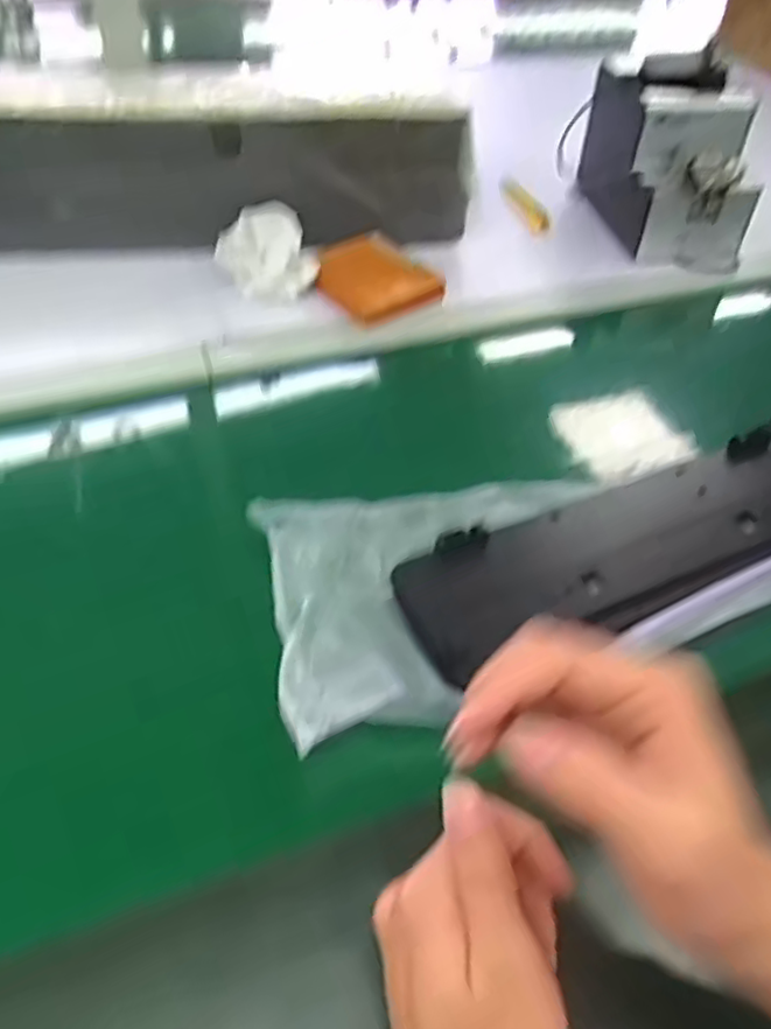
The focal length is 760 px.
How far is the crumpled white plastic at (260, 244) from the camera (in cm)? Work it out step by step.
Opposite edges: (213, 259), (317, 259)
True size ≈ 9.6 cm
Size in the image = 317 - 213 = 104 px
Distance from the camera = focal length · true size / size in the image = 760 · 9.6 / 104 = 70.2 cm
